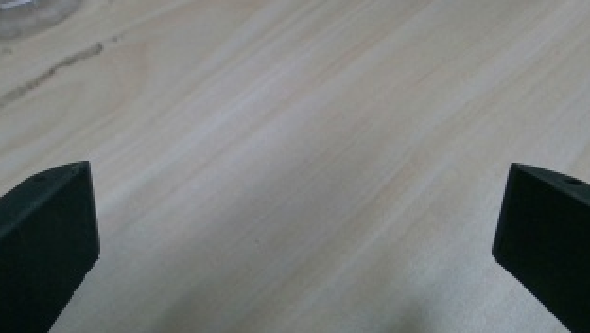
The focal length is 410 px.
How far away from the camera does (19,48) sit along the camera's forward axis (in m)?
0.157

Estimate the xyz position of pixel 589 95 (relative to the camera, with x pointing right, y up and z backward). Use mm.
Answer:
(112, 27, -166)

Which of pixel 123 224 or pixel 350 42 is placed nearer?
pixel 123 224

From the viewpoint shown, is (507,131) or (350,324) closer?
(350,324)

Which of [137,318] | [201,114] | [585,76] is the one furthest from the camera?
[585,76]

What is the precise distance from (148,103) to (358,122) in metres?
0.078

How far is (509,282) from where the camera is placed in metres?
0.128

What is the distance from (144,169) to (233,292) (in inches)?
2.02

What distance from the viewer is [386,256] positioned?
130 millimetres

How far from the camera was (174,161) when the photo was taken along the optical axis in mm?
139

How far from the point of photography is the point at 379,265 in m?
0.128

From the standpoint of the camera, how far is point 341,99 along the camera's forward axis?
0.514ft

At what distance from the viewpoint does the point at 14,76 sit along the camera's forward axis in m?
0.150

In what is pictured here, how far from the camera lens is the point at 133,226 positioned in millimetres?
127

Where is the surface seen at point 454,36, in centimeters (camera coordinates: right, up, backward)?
(6.7, 5.5, -17.7)

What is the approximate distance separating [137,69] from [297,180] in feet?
0.257

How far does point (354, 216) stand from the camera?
0.443ft

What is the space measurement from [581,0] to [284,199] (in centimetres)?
16.8

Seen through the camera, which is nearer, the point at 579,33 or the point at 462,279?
the point at 462,279

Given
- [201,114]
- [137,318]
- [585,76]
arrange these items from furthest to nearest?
[585,76]
[201,114]
[137,318]

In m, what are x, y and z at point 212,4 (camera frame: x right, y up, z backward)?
(-0.037, 0.072, -0.176)

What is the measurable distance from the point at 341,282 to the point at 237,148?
5.6 centimetres

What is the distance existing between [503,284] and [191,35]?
143mm
